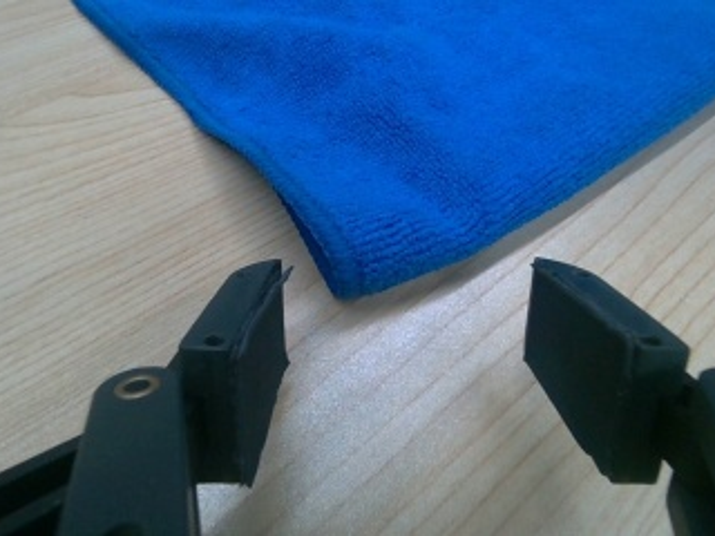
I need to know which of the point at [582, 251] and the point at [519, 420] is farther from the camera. The point at [582, 251]
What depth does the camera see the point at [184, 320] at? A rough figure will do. 0.12m
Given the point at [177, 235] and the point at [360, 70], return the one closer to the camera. The point at [177, 235]
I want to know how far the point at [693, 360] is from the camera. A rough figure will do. 0.12m
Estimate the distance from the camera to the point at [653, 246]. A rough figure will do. 0.14m
